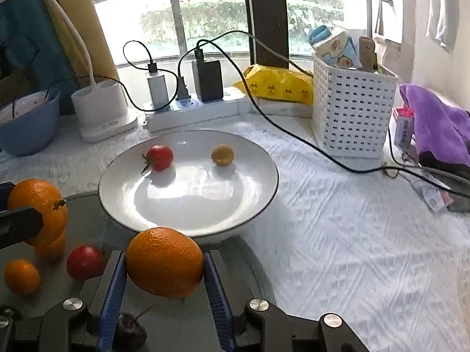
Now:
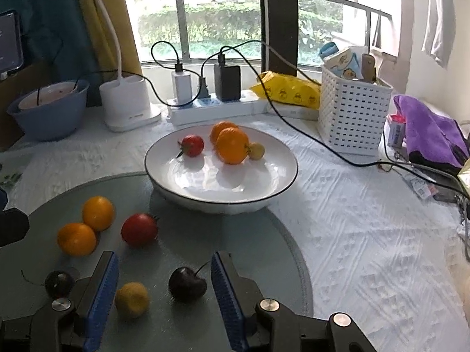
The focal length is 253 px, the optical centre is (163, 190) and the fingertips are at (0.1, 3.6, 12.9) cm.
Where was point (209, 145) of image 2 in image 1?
[180, 156]
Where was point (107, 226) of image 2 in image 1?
[59, 256]
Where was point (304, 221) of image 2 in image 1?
[284, 251]
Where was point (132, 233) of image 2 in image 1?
[76, 268]
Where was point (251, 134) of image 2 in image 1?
[228, 139]
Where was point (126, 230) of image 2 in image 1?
[70, 264]
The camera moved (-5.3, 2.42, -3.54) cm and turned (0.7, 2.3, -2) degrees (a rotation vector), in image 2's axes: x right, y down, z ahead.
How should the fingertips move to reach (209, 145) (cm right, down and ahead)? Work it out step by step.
Match in image 1: (180, 156)
Lens distortion: small
With the camera's turn undone = (180, 156) rotated by (-0.7, -2.3, 2) degrees = (171, 160)
Parallax in x = 171 − 209 = -38 px
Pixels from centre = 171 − 163 = 8 px
Depth = (focal length × move right − pixels from centre × move ahead) / parallax = (253 × (-5.3) − 8 × (-3.54)) / (-38) = (-1340.9 − (-28.32)) / (-38) = -1312.58 / (-38) = 34.5 cm
Right of the camera ≈ 6.4 cm
Down from the camera ≈ -6.3 cm
Offset = (right, down, depth) − fingertips = (6.4, -6.3, 34.5) − (0.1, 3.6, 12.9) = (6.3, -9.9, 21.6) cm
Between the fingers? no
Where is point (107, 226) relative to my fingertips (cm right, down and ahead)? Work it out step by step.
Match in image 1: (59, 256)
Lens distortion: too large to triangulate
Estimated depth ≈ 24.6 cm
Right of the camera ≈ -5.6 cm
Down from the camera ≈ 3.5 cm
Offset = (right, down, depth) − fingertips = (-5.6, 3.5, 24.6) − (0.1, 3.6, 12.9) = (-5.7, -0.1, 11.7) cm
Between the fingers? no
